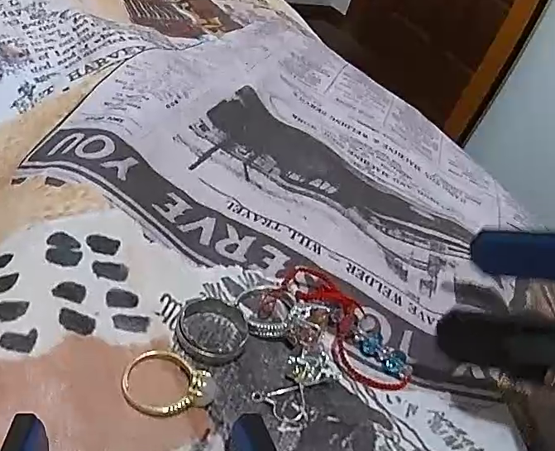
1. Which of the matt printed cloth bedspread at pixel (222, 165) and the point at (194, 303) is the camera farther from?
Measured from the camera, the farther of the matt printed cloth bedspread at pixel (222, 165) and the point at (194, 303) is the matt printed cloth bedspread at pixel (222, 165).
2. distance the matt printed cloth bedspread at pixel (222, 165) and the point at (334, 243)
Straight-line distance, the matt printed cloth bedspread at pixel (222, 165) to the point at (334, 243): 60 mm.
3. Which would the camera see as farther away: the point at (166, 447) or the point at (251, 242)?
From the camera's viewpoint, the farther of the point at (166, 447) and the point at (251, 242) is the point at (251, 242).
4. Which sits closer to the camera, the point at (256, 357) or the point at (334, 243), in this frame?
Between the point at (256, 357) and the point at (334, 243), the lens is nearest to the point at (256, 357).
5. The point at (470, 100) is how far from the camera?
Measured from the camera, the point at (470, 100) is 1236 mm away.
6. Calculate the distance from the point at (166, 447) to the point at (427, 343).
The point at (166, 447) and the point at (427, 343) are 100 mm apart.
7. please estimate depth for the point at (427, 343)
The estimated depth of the point at (427, 343) from the camera is 173 mm.
